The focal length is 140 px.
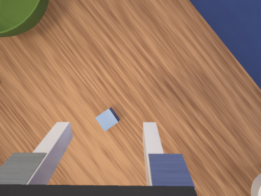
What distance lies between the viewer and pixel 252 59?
547mm

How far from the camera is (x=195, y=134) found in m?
0.300

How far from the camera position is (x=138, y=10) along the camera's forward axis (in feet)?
0.991

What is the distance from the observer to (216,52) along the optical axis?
298 mm

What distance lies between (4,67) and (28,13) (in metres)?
0.127

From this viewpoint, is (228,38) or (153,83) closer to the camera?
(153,83)

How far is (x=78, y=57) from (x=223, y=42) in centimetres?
60.8

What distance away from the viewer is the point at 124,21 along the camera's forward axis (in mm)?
303

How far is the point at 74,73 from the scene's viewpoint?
306 millimetres

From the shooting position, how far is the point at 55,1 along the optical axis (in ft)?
1.006

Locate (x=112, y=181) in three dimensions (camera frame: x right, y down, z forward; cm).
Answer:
(-3.7, 17.7, 30.5)

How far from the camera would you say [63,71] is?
0.307m

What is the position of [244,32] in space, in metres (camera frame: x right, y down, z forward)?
(0.398, -0.229, 0.502)

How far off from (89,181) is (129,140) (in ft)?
0.400

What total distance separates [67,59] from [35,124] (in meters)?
0.155

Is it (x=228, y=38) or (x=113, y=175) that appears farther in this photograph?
(x=228, y=38)

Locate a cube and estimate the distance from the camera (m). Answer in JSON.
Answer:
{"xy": [107, 119], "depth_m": 0.273}
